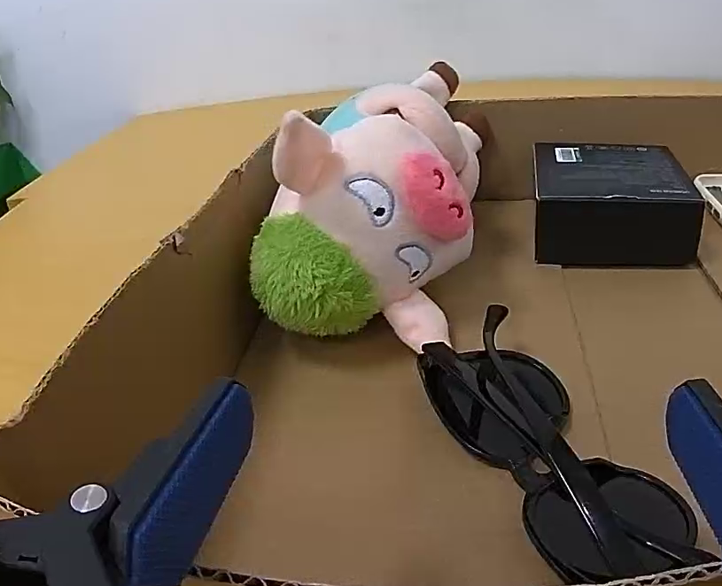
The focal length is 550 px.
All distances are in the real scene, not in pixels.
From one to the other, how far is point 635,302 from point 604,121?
159 millimetres

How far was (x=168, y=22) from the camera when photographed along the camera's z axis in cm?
82.3

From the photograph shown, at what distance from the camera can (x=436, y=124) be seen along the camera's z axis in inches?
10.24

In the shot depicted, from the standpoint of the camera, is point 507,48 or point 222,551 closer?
point 222,551

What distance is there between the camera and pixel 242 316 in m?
0.267

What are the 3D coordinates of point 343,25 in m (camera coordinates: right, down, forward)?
(-0.041, -0.424, 0.799)

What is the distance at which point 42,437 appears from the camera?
0.133 m

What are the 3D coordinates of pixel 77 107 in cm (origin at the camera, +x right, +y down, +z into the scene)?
(-57.4, -33.8, 92.5)

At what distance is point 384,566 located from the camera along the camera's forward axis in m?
0.164

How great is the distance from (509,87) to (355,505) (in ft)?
2.341

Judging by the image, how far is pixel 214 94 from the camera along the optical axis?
0.886 metres

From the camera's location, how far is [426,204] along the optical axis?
233 millimetres

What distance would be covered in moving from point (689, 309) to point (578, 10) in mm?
692

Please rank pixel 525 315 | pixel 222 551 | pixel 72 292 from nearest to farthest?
pixel 222 551 → pixel 525 315 → pixel 72 292

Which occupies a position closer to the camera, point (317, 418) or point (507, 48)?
point (317, 418)

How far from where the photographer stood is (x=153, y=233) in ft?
1.425

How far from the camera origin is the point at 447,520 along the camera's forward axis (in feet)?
0.574

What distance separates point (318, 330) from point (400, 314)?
0.125ft

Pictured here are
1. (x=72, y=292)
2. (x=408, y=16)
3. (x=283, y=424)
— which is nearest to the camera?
(x=283, y=424)

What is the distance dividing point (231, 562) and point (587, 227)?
24.3 cm

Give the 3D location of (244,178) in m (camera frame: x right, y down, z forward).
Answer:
(-0.062, -0.058, 0.274)

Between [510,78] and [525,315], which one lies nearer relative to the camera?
[525,315]

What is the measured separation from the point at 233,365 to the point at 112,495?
0.183 metres
